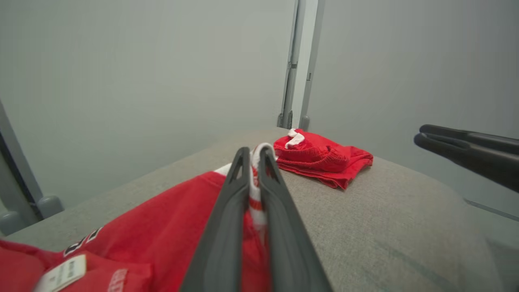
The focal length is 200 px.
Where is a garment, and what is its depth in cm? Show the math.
Pixel: (312, 156)
Opposite edges: (274, 143), (358, 172)
Apparent size = √((358 - 274)² + (172 - 143)²) = 89 px
True size ≈ 15.6 cm
Depth = focal length · true size / apparent size = 200 · 15.6 / 89 = 35.1 cm
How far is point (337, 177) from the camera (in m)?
0.315
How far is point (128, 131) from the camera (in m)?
0.531
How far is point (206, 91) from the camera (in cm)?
68.7
